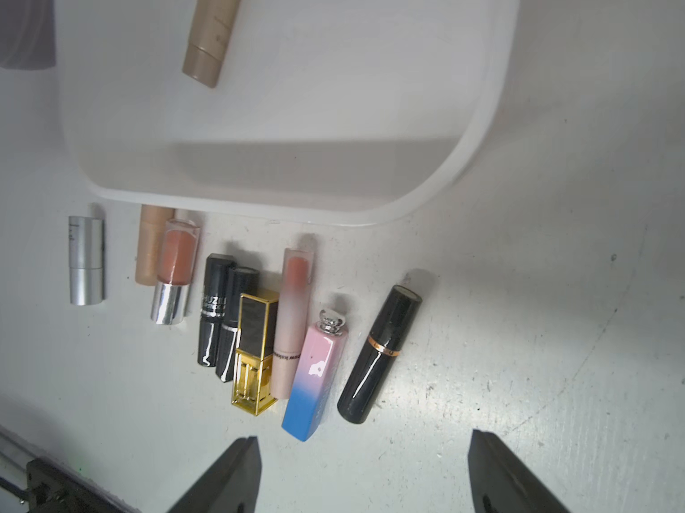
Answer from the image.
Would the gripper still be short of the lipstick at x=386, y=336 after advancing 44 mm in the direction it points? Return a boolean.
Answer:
True
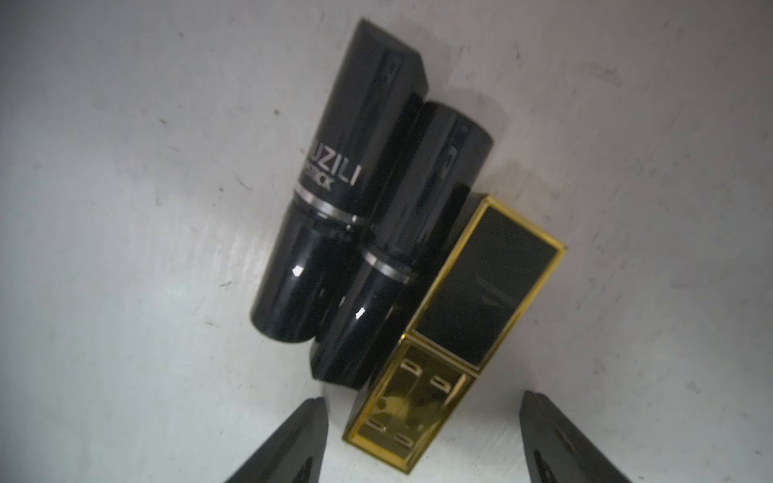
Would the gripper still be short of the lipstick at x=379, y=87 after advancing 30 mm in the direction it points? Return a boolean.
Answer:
False
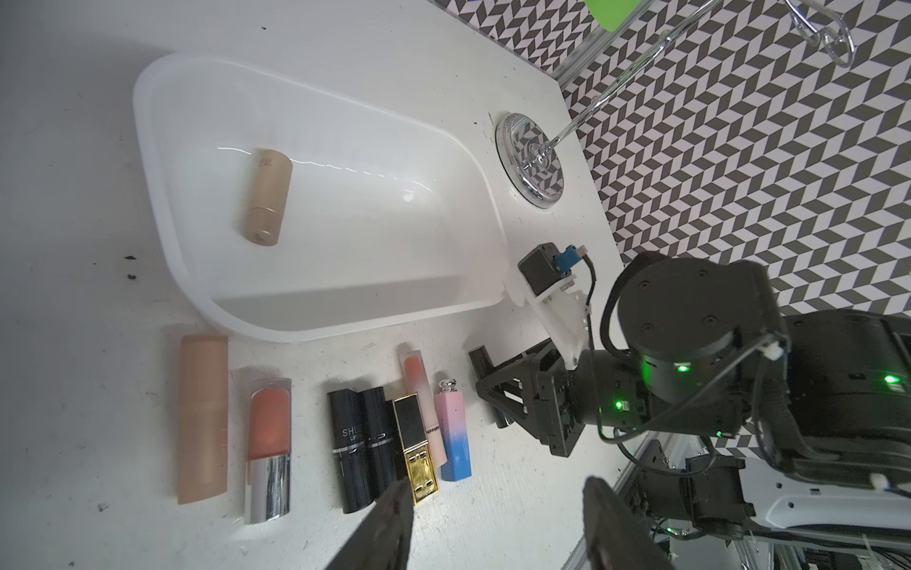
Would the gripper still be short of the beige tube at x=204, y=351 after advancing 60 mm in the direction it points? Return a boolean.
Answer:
True
